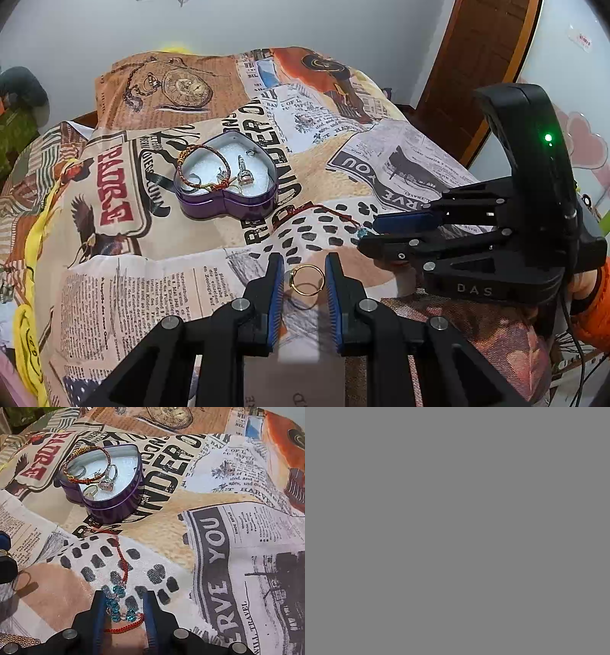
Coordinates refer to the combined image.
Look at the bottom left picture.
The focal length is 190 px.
Find the distance between the spot at <254, 637> and the camera. approx. 10.4 centimetres
So which is further, the newspaper-print bedspread at <268, 537> or the spot at <13, 453>? the spot at <13, 453>
Compute the depth of the spot at <252, 549> in camera coordinates. approx. 15.1 centimetres
Please estimate how far the spot at <60, 555> lies from the newspaper-print bedspread at <268, 537>. approx. 18.3 centimetres
Estimate the true distance between the spot at <191, 610> and the spot at <56, 616>. approx. 8.4 centimetres
Camera distance of the spot at <191, 610>? approx. 11.3 centimetres
